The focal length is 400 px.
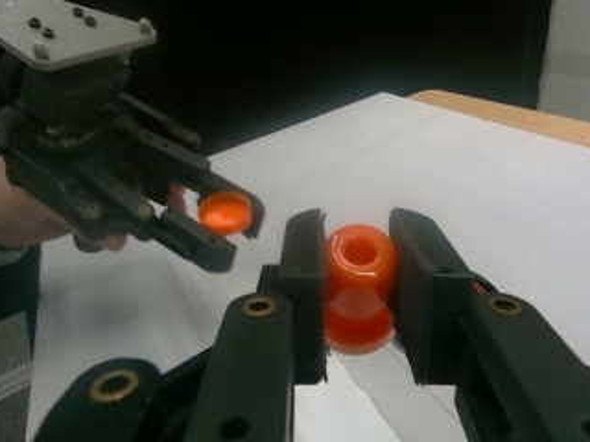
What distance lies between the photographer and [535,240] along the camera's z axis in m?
0.28

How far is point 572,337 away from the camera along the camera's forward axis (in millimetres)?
211

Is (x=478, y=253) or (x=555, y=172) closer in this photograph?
(x=478, y=253)

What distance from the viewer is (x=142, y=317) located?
0.999ft

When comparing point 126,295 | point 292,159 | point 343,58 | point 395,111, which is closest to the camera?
point 126,295

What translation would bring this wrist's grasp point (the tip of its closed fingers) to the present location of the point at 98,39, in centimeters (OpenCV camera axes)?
(-10.2, -8.6, 6.8)

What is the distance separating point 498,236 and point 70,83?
28.5 cm

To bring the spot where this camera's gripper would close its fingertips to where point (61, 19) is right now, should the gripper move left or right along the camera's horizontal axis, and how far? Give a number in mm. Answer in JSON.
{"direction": "left", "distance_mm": 115}

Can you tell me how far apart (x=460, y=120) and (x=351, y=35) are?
20.88 inches

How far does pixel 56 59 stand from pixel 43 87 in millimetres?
21

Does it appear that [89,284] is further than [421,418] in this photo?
Yes

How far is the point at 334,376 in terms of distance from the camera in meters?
0.23

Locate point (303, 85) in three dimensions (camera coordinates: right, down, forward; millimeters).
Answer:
(20, -303, 895)

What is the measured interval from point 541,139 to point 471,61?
89.2cm

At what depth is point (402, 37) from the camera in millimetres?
993

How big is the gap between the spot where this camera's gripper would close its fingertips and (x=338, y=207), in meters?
0.27

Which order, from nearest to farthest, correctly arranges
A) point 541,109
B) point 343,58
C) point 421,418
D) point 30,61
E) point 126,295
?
point 30,61
point 421,418
point 126,295
point 343,58
point 541,109

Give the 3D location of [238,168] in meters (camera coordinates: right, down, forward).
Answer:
(-0.066, -0.063, 0.489)

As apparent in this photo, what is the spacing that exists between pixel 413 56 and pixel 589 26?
31.72 inches

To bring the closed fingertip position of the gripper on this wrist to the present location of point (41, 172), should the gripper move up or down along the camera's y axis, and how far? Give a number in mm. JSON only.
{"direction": "up", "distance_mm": 29}

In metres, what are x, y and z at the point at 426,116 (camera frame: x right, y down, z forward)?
(0.171, -0.135, 0.507)

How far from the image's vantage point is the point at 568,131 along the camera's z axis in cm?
44.1

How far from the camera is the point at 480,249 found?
286 mm

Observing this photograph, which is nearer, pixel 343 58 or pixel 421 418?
pixel 421 418

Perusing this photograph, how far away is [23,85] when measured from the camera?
184mm

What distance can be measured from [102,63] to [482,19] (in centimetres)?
120.5

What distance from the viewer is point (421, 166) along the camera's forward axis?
406 mm
